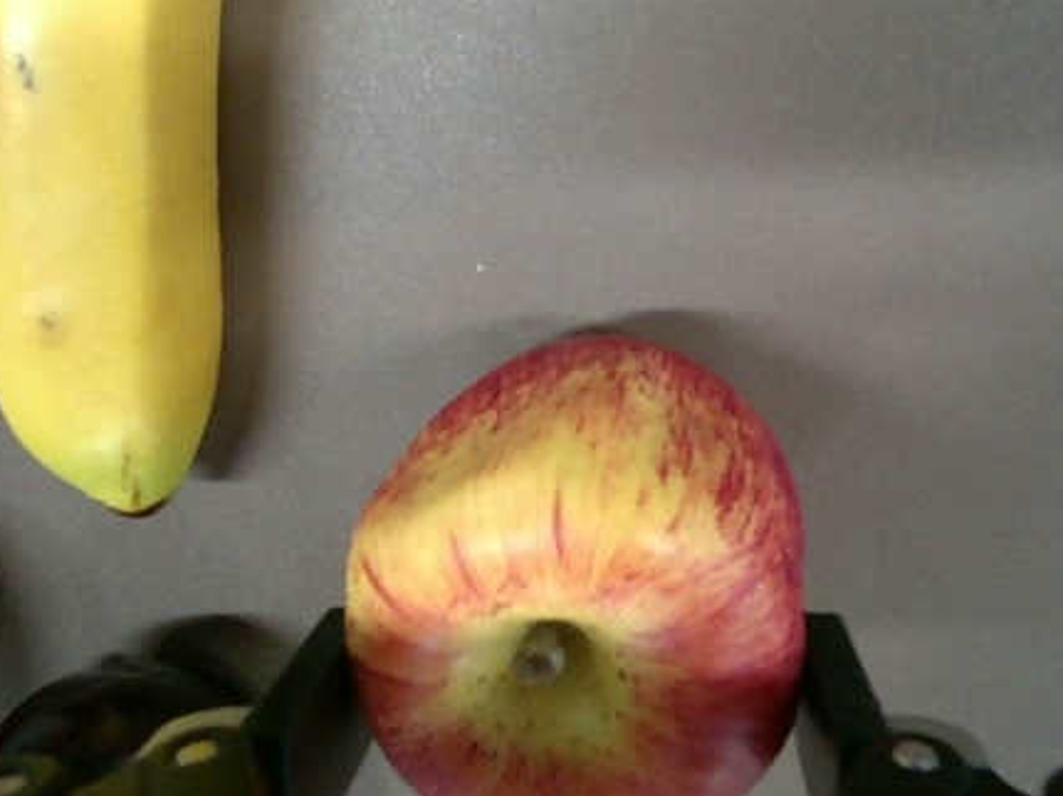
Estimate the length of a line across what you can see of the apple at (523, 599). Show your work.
Physical span ≈ 6.3 cm
Endpoints: (347, 599), (802, 599)
Apparent span = 802 - 347 = 455 px
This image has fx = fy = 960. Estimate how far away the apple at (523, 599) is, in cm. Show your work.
Distance = focal length * physical span / apparent span = 960 * 6.3 / 455 = 13.3 cm
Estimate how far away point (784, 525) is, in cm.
13.6
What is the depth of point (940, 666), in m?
0.191
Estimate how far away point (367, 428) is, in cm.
18.9
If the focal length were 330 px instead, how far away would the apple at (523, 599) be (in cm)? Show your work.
Distance = focal length * physical span / apparent span = 330 * 6.3 / 455 = 4.6 cm
